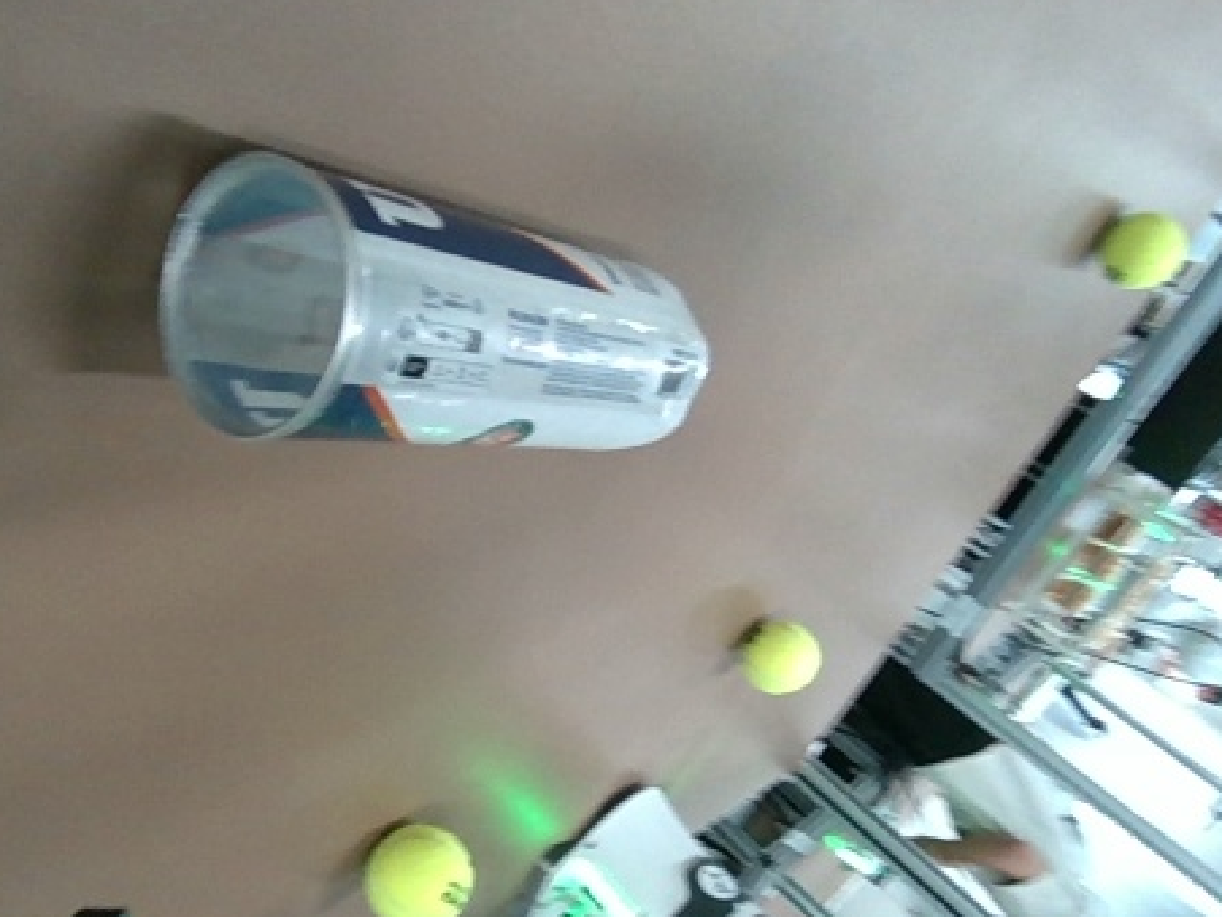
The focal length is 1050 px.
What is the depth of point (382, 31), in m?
0.301
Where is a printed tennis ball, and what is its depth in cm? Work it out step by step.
Pixel: (420, 880)
Opposite edges: (366, 877), (474, 877)
Size in pixels = 474 - 366 = 108 px
Real size ~ 6.8 cm
Depth = focal length * real size / size in pixels = 1050 * 6.8 / 108 = 66.1 cm
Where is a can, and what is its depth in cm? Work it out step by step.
Pixel: (455, 363)
Opposite edges: (399, 438), (465, 213)
Size in pixels = sqrt((465 - 399)**2 + (438 - 213)**2) = 234 px
Real size ~ 7.1 cm
Depth = focal length * real size / size in pixels = 1050 * 7.1 / 234 = 31.9 cm
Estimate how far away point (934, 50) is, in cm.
52.9
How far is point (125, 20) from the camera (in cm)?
24.9
